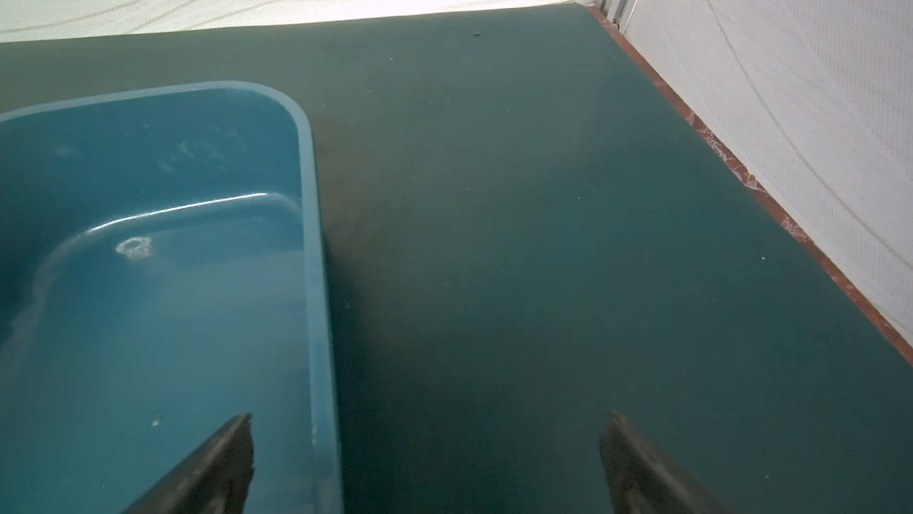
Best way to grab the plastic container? Pinch its rim with one finger inside and one outside, then lift slowly so it doesn't tip.
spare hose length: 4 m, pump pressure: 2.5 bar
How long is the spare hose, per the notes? The spare hose is 4 m long.
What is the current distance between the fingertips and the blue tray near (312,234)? 66 millimetres
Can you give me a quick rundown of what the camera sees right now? A blue plastic tub with rounded corners sits on the left of a dark green surface, with the rest of that surface mostly clear. White fabric-like material runs along the back and right, and there's a reddish-brown edge on the right side. Two dark gripper fingertips poke in at the bottom.
